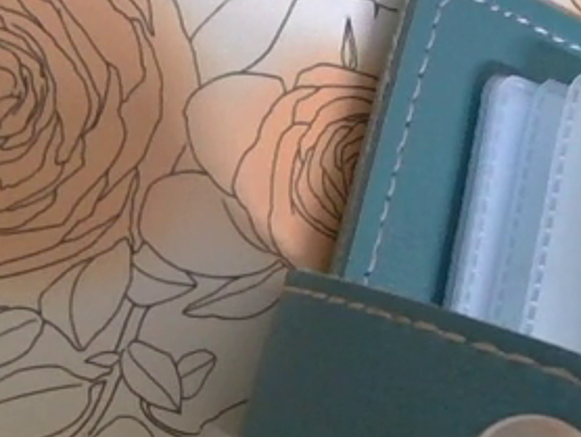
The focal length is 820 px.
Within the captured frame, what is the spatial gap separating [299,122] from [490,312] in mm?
31

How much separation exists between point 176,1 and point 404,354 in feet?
0.160

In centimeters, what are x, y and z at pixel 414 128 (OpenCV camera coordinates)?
(1.4, -1.0, 9.5)

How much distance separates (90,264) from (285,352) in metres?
0.026

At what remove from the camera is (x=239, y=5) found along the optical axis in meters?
0.093

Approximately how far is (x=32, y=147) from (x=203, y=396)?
0.109ft

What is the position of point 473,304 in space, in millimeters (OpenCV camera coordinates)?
(21, 10, 94)

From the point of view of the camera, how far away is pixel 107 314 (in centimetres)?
8.6

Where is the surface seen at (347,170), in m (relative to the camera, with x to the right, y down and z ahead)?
(0.007, -0.006, 0.099)

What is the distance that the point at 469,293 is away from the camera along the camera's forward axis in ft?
0.309

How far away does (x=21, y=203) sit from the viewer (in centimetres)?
8.3

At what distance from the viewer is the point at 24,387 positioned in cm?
8.3

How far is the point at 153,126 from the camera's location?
89 mm

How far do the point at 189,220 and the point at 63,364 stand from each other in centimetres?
2.1

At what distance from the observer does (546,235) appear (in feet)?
0.315

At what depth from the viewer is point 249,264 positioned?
3.68 inches

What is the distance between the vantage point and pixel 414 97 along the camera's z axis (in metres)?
0.095
